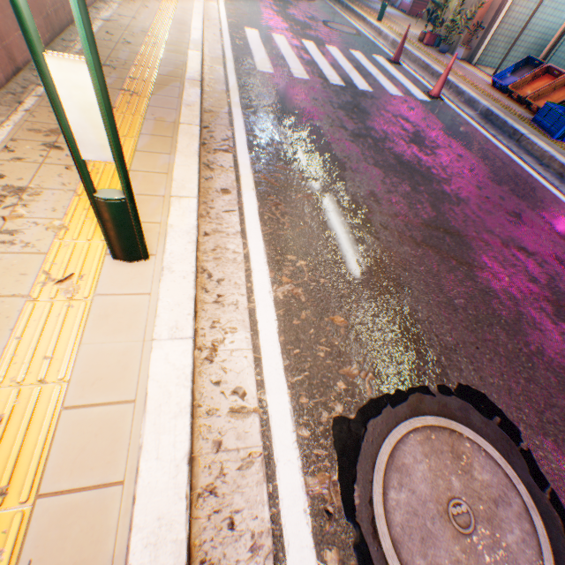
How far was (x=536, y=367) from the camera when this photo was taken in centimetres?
236

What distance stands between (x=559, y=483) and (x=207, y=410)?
229cm

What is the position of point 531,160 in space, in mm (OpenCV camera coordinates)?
(4746, -2335, 5395)

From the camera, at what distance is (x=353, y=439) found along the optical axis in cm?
174

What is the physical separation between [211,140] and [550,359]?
4186mm

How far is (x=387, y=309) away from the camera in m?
2.43

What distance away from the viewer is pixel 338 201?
3.30 meters

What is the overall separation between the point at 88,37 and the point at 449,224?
3.68 metres

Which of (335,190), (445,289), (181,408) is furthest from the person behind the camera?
(335,190)

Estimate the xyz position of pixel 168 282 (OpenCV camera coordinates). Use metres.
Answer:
(-0.78, 0.00, 1.92)

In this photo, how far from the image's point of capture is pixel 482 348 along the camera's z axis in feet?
7.78

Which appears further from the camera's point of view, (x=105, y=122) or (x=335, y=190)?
(x=335, y=190)

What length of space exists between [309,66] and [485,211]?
17.0ft

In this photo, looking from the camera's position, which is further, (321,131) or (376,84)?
(376,84)

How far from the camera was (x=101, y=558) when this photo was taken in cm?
110

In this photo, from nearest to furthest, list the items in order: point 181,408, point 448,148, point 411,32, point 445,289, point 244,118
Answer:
1. point 181,408
2. point 445,289
3. point 244,118
4. point 448,148
5. point 411,32

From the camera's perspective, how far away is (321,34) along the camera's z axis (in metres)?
8.77

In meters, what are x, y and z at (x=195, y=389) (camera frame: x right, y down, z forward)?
(-0.53, 0.65, 1.71)

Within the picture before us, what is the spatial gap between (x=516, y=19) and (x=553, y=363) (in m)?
11.8

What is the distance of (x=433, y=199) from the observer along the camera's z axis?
3756mm

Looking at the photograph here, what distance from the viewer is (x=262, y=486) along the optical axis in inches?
58.9

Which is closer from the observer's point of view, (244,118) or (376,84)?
(244,118)

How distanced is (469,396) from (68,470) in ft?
8.03
